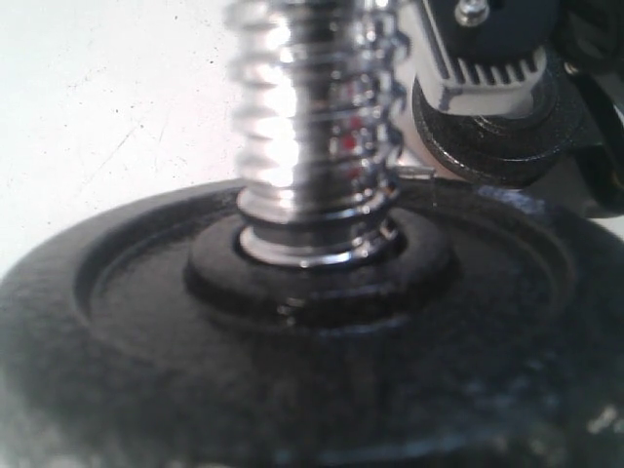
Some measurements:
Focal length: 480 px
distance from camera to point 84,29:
11.8 in.
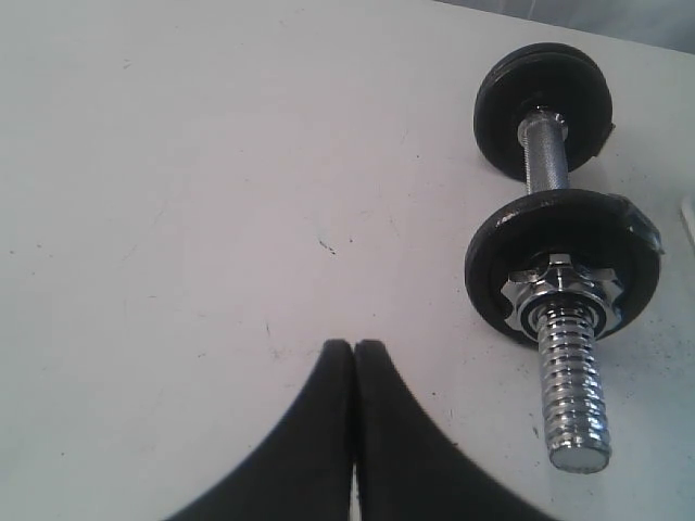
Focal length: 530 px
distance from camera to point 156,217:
12.2 in.
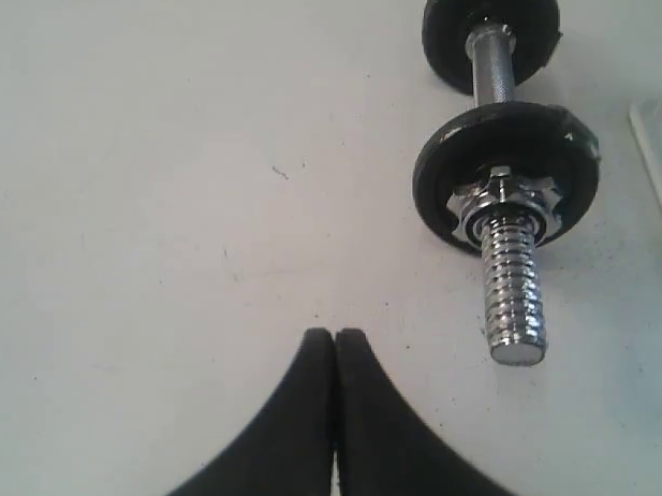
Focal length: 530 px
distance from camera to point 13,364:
8.9 in.
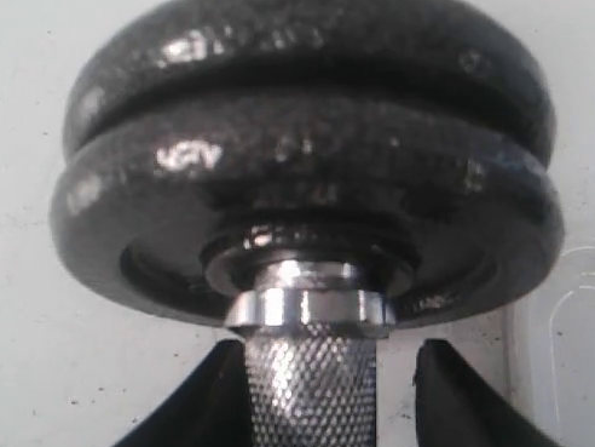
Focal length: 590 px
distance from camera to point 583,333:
7.3 in.
